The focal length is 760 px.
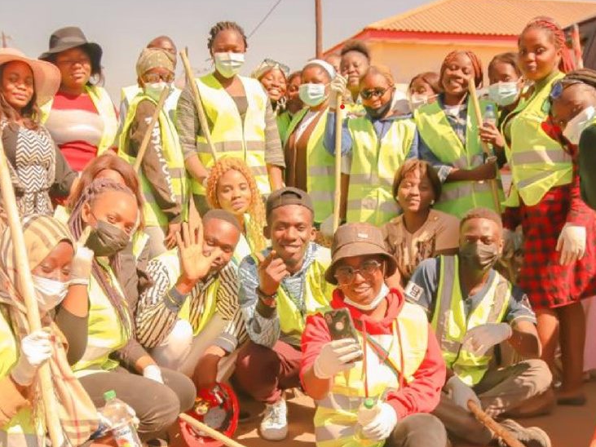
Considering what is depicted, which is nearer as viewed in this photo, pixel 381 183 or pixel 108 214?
pixel 108 214

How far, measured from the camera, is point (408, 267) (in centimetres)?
411

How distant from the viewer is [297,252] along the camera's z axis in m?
3.72

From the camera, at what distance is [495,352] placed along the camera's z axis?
12.9 feet

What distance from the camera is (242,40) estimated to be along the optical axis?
4.92 m

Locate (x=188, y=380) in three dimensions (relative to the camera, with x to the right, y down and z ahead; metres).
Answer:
(-0.49, 0.71, 3.47)

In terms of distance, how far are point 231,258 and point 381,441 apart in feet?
4.62

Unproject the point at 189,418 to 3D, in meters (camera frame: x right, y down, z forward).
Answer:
(-0.46, 0.83, 3.27)

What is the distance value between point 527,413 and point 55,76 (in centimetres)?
294

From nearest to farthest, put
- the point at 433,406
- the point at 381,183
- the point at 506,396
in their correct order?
the point at 433,406 → the point at 506,396 → the point at 381,183

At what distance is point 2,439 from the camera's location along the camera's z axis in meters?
2.42

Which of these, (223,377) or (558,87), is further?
(223,377)

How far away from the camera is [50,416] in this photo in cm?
238

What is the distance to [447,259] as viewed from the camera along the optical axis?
12.2ft

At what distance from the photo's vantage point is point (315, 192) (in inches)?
200

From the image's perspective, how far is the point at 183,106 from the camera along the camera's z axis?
4.78 m

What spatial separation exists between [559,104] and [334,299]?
4.02 ft

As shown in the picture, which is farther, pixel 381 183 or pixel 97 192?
pixel 381 183

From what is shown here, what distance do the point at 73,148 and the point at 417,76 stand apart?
3.17 metres

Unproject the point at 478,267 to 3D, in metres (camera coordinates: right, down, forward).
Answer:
(0.88, 0.22, 3.66)

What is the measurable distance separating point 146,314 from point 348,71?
8.94ft

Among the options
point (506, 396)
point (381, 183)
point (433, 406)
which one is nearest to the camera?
point (433, 406)

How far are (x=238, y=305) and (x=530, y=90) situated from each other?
197 centimetres
